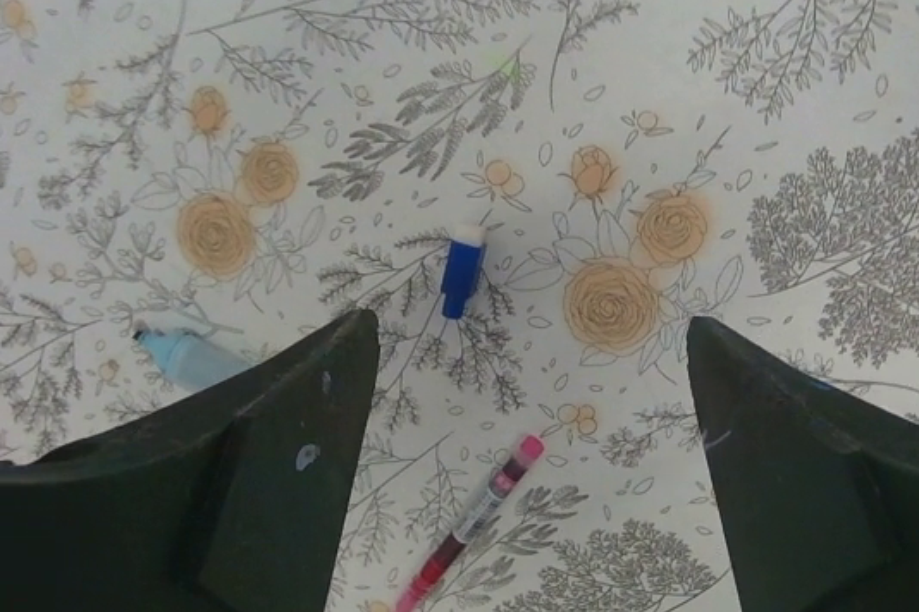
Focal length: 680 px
1. If we only count the gripper's forward direction, how far is the light-blue marker @ 185,356 from the fingertips?
74 mm
2. Q: lateral offset of the light-blue marker @ 185,356 from the end effector's fingertips.
160 mm to the left
3. In the approach direction, what's the distance between the fingertips and the red pen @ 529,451?
36 mm
4. What side-to-side motion aligns the claw with the red pen?
2 mm to the left
